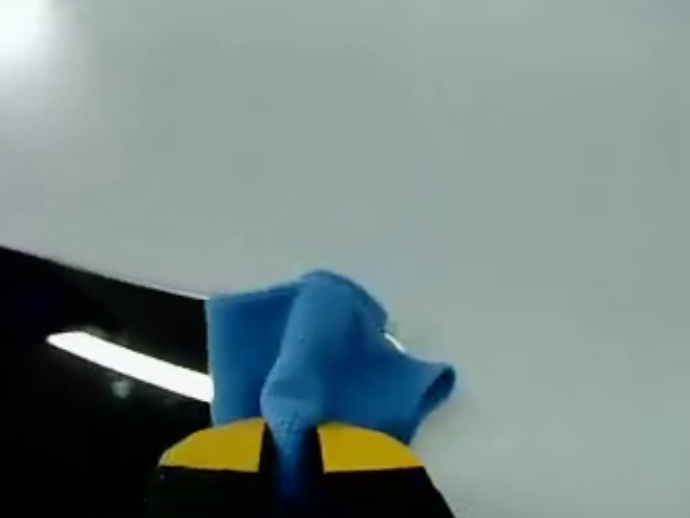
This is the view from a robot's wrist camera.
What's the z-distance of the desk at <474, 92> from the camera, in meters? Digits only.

0.218

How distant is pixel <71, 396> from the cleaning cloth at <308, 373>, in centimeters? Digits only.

10.2

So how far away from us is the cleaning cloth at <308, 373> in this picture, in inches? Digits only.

4.6

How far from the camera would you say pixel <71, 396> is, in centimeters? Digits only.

14.3

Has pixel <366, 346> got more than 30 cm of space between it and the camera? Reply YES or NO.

NO

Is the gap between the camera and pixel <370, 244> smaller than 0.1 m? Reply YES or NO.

NO

